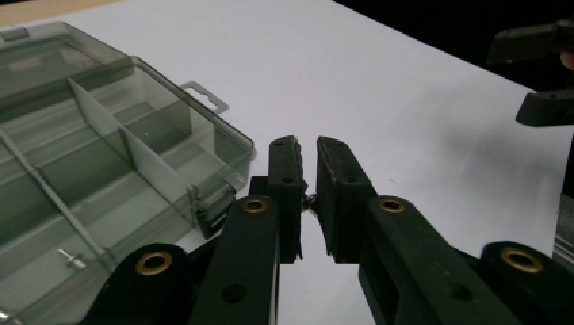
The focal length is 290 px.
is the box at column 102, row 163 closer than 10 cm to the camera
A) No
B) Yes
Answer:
A)
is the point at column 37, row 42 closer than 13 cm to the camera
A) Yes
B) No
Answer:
B)
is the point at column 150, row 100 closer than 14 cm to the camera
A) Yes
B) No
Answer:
B)
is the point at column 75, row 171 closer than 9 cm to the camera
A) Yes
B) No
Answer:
B)
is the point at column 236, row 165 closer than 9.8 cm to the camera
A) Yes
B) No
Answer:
B)
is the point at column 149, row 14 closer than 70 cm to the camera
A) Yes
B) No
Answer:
A)
